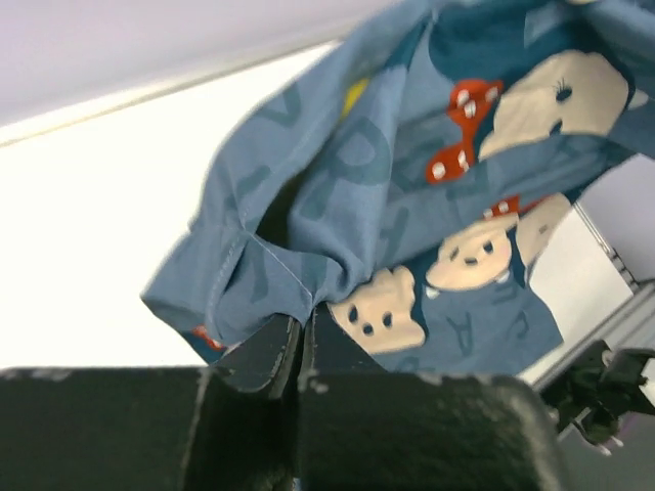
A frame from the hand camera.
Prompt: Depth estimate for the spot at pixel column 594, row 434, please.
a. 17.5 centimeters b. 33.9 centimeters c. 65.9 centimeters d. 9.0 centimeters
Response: c.

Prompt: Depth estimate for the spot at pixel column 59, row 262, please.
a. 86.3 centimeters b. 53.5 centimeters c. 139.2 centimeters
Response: b.

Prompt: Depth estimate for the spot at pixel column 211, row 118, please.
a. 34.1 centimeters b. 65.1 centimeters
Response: b.

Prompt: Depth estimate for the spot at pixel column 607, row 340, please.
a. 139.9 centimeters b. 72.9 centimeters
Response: b.

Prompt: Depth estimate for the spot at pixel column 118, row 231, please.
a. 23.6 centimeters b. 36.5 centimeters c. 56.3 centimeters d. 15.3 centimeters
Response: c.

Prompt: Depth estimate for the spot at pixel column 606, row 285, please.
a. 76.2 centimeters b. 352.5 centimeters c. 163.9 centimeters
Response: a.

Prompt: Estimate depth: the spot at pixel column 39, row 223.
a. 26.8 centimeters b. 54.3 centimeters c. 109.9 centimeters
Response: b.

